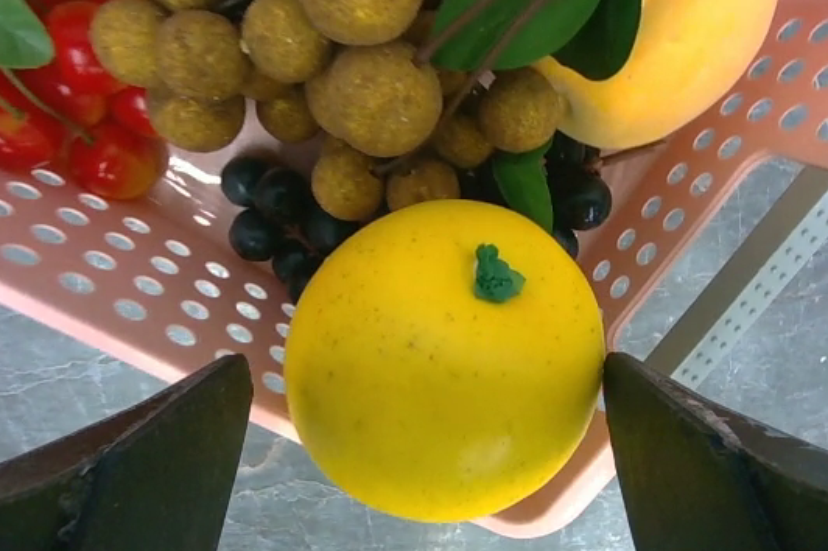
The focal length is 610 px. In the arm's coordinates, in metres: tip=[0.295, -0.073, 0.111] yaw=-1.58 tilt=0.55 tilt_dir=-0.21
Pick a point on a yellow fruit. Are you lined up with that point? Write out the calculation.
Yellow fruit: pixel (442, 402)
Spot straight below the gripper: (423, 363)
Gap right in the image ≈ 0.001 m
Gap up in the image ≈ 0.004 m
Image right, in the arm's axes = (cos(yaw), sin(yaw)) = (cos(-1.58), sin(-1.58)) = (-0.009, -1.000)
Image up, in the arm's axes = (-sin(yaw), cos(yaw)) = (1.000, -0.009)
Move = gap right · image right + gap up · image up = 0.001 · (-0.009, -1.000) + 0.004 · (1.000, -0.009) = (0.004, -0.001) m
New position = tip + move = (0.295, -0.073) + (0.004, -0.001) = (0.299, -0.074) m
Distance to move = √(0.004² + (-0.001)²) = 0.004 m
Lined up (within 0.02 m)? 0.004 < 0.02, so yes
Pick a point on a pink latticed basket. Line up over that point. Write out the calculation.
Pink latticed basket: pixel (140, 279)
Spot straight below the gripper: (423, 363)
Gap right in the image ≈ -0.078 m
Gap up in the image ≈ 0.010 m
Image right, in the arm's axes = (cos(yaw), sin(yaw)) = (cos(-1.58), sin(-1.58)) = (-0.009, -1.000)
Image up, in the arm's axes = (-sin(yaw), cos(yaw)) = (1.000, -0.009)
Move = gap right · image right + gap up · image up = -0.078 · (-0.009, -1.000) + 0.010 · (1.000, -0.009) = (0.011, 0.078) m
New position = tip + move = (0.295, -0.073) + (0.011, 0.078) = (0.306, 0.005) m
Distance to move = √(0.011² + 0.078²) = 0.079 m
Lined up already (within 0.02 m)? 0.079 ≥ 0.02, so no
